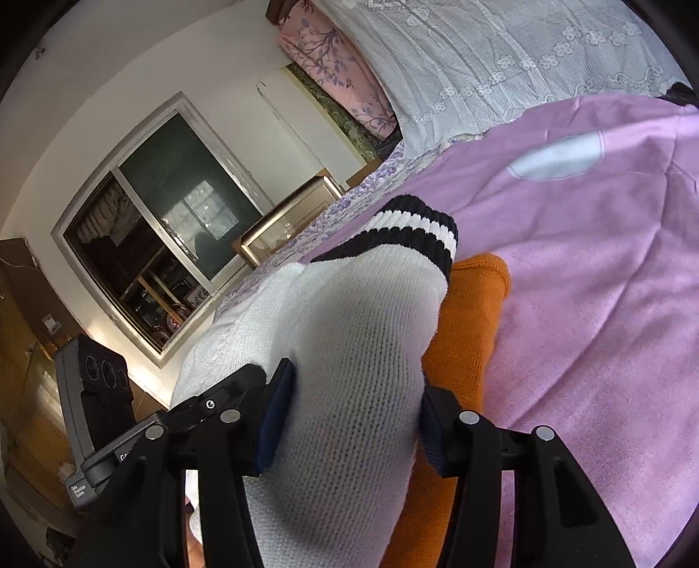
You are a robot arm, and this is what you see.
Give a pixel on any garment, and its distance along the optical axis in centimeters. (x=358, y=315), 10.9 cm
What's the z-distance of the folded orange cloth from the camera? 14.7 cm
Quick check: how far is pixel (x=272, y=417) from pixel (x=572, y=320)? 17.8 cm
